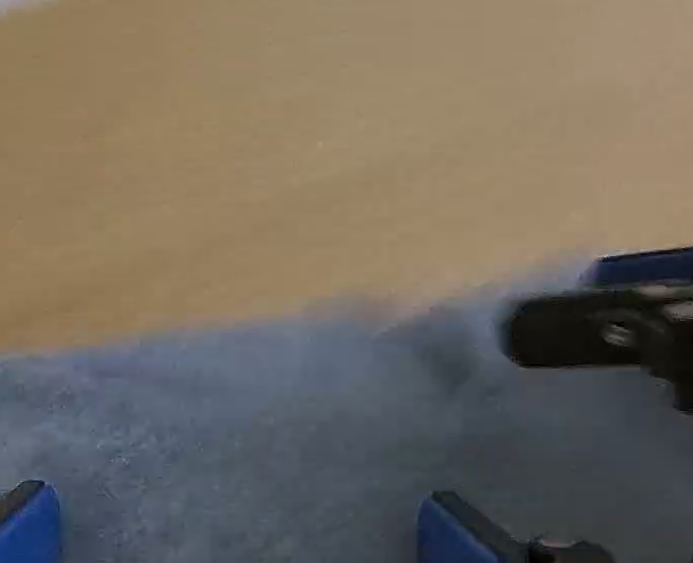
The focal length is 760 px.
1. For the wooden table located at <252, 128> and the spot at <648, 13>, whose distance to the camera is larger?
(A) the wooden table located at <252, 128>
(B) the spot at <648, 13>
(B)
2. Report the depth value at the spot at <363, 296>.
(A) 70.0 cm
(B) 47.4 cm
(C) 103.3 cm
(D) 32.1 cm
(D)
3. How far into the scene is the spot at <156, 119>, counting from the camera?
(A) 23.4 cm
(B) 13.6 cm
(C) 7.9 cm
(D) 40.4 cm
(D)
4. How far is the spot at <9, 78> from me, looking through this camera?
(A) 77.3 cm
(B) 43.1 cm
(B)
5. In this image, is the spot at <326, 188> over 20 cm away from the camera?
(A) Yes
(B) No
(A)
